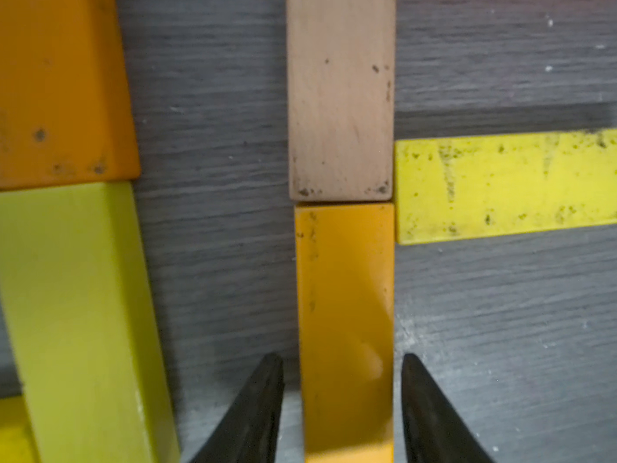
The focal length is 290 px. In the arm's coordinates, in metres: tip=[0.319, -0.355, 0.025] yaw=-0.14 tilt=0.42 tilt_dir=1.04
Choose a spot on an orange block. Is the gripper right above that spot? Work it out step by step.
Orange block: pixel (345, 317)
Spot straight below the gripper: (334, 372)
Offset right in the picture ≈ 0.002 m
Offset up in the picture ≈ 0.021 m
Picture right, in the arm's axes = (cos(yaw), sin(yaw)) = (cos(-0.14), sin(-0.14)) = (0.990, -0.140)
Picture up, in the arm's axes = (-sin(yaw), cos(yaw)) = (0.140, 0.990)
Move = offset right * picture right + offset up * picture up = 0.002 * (0.990, -0.140) + 0.021 * (0.140, 0.990) = (0.005, 0.021) m
Target = tip + move = (0.319, -0.355) + (0.005, 0.021) = (0.324, -0.334) m
Distance to move = sqrt(0.005^2 + 0.021^2) = 0.022 m
Lined up (within 0.02 m)? 0.022 >= 0.02, so no
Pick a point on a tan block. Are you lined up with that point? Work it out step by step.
Tan block: pixel (340, 75)
Spot straight below the gripper: (334, 372)
Offset right in the picture ≈ 0.000 m
Offset up in the picture ≈ 0.084 m
Picture right, in the arm's axes = (cos(yaw), sin(yaw)) = (cos(-0.14), sin(-0.14)) = (0.990, -0.140)
Picture up, in the arm's axes = (-sin(yaw), cos(yaw)) = (0.140, 0.990)
Move = offset right * picture right + offset up * picture up = 0.000 * (0.990, -0.140) + 0.084 * (0.140, 0.990) = (0.012, 0.083) m
Target = tip + move = (0.319, -0.355) + (0.012, 0.083) = (0.331, -0.272) m
Distance to move = sqrt(0.012^2 + 0.083^2) = 0.084 m
Lined up (within 0.02 m)? 0.084 >= 0.02, so no
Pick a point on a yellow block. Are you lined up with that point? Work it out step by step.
Yellow block: pixel (523, 184)
Spot straight below the gripper: (334, 372)
Offset right in the picture ≈ 0.058 m
Offset up in the picture ≈ 0.056 m
Picture right, in the arm's axes = (cos(yaw), sin(yaw)) = (cos(-0.14), sin(-0.14)) = (0.990, -0.140)
Picture up, in the arm's axes = (-sin(yaw), cos(yaw)) = (0.140, 0.990)
Move = offset right * picture right + offset up * picture up = 0.058 * (0.990, -0.140) + 0.056 * (0.140, 0.990) = (0.065, 0.047) m
Target = tip + move = (0.319, -0.355) + (0.065, 0.047) = (0.384, -0.308) m
Distance to move = sqrt(0.065^2 + 0.047^2) = 0.080 m
Lined up (within 0.02 m)? 0.080 >= 0.02, so no
